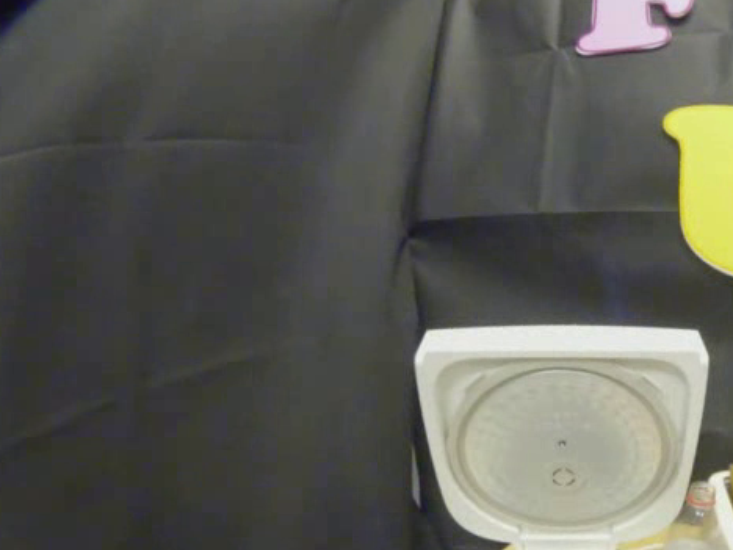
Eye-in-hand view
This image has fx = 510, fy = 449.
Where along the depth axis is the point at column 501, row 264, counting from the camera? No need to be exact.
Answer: 0.98 m
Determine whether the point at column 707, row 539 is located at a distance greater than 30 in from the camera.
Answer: no
